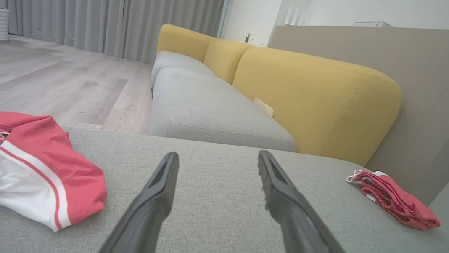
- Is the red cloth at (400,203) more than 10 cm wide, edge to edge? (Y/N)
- N
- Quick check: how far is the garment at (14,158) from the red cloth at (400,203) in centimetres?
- 62.7 cm
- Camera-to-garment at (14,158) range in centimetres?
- 22.8 cm
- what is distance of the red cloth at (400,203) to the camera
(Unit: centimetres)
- 39.1 cm
